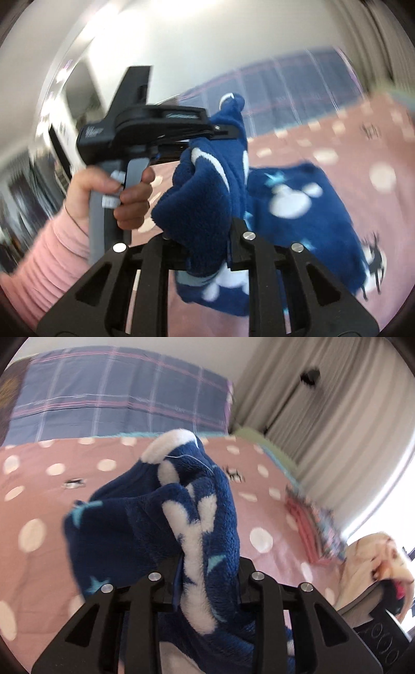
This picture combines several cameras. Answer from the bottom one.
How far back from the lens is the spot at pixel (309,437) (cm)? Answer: 95.5 cm.
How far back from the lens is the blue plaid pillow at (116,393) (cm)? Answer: 59.5 cm.
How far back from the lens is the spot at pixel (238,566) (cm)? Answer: 8.2 cm.
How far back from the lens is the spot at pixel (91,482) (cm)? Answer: 33.4 cm.
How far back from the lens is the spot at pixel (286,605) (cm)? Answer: 6.0 cm.
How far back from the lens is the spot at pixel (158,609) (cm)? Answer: 6.1 cm.
